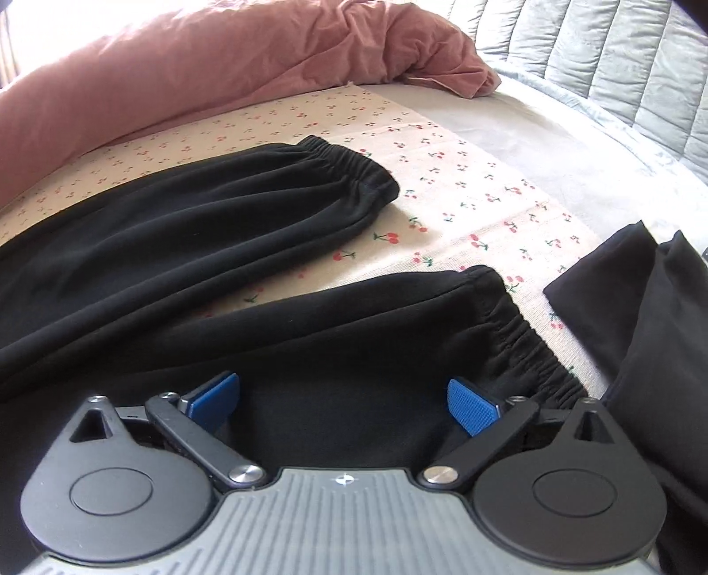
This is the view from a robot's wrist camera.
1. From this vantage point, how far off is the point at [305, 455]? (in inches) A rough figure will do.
4 in
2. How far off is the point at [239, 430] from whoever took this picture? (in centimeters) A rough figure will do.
12 cm
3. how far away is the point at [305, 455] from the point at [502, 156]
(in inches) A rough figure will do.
14 in
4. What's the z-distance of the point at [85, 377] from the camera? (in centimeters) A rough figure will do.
13 cm
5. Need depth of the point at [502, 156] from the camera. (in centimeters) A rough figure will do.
32 cm
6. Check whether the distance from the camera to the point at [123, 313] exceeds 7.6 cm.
Yes
